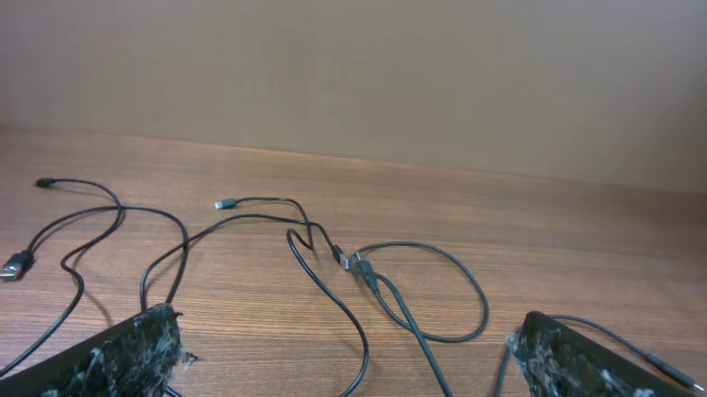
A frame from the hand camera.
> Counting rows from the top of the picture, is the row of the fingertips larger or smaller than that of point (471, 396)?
smaller
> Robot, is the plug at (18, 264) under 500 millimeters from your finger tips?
yep
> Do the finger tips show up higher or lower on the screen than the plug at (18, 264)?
lower
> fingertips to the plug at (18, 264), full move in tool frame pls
left: 292 millimeters, down: 114 millimeters, forward: 181 millimeters
